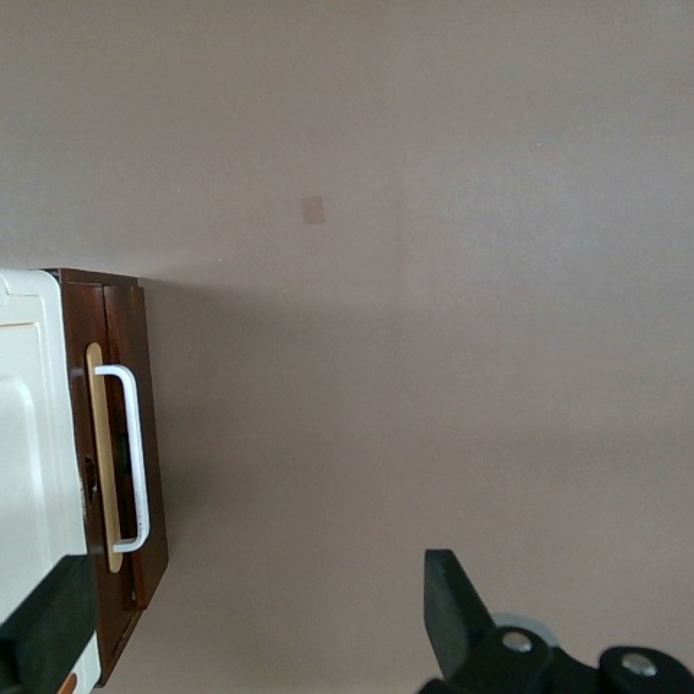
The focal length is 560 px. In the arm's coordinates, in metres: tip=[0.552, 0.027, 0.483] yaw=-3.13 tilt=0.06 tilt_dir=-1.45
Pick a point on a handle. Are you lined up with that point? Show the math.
Handle: at (138, 460)
Going straight down, the gripper lands at: (287, 354)
Gap right in the image: about -0.130 m
Gap up in the image: about -0.076 m
Image right, in the arm's axes = (cos(yaw), sin(yaw)) = (cos(-3.13), sin(-3.13)) = (-1.000, -0.012)
Image up, in the arm's axes = (-sin(yaw), cos(yaw)) = (0.012, -1.000)
Move = gap right * image right + gap up * image up = -0.130 * (-1.000, -0.012) + (-0.076) * (0.012, -1.000) = (0.129, 0.078) m
Target = tip + move = (0.552, 0.027) + (0.129, 0.078) = (0.681, 0.105) m
Distance to move = sqrt(0.129^2 + 0.078^2) = 0.151 m
Lined up (within 0.02 m)? 0.151 >= 0.02, so no
